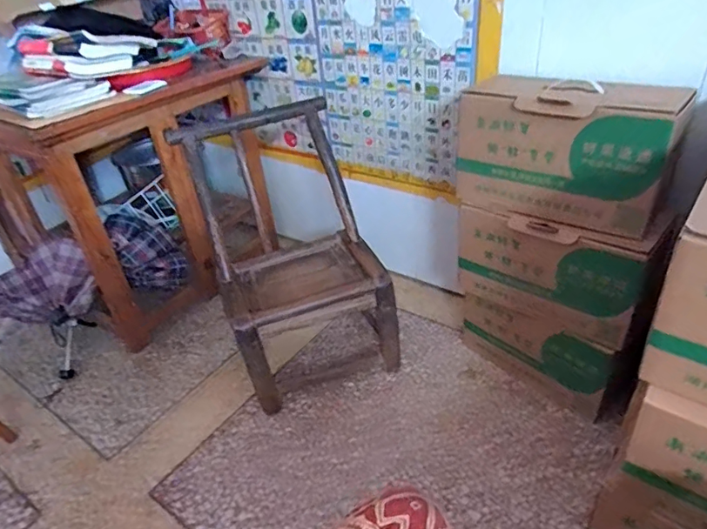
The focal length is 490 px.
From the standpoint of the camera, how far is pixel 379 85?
1308mm

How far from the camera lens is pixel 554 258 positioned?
1.000 meters

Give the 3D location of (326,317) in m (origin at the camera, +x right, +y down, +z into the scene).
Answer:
(-0.062, 0.123, 1.148)

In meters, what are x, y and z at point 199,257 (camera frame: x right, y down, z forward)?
(-0.483, -0.021, 1.543)

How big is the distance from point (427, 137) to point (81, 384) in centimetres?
118.5

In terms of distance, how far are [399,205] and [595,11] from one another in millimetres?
734

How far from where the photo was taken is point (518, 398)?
1.197 meters

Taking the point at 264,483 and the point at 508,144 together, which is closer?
the point at 508,144

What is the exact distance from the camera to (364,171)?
153.2 cm

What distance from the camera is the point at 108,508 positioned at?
1042mm

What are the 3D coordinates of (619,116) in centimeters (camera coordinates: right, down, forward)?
(43.7, -24.4, 80.6)

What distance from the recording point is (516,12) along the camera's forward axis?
1020 millimetres

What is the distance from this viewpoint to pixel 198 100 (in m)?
1.428

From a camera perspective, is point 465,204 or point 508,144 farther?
point 465,204

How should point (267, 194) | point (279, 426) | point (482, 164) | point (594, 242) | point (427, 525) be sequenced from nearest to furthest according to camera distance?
point (427, 525), point (594, 242), point (482, 164), point (279, 426), point (267, 194)

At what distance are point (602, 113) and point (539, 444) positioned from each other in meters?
0.702

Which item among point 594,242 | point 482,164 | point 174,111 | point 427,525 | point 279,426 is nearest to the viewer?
point 427,525

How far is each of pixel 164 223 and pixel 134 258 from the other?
0.310 metres

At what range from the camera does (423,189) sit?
143.3 centimetres

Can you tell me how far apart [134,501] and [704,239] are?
3.711ft

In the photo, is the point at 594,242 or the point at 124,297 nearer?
the point at 594,242

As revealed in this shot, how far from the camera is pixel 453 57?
3.810 feet

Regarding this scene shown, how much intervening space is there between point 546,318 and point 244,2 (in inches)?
46.07
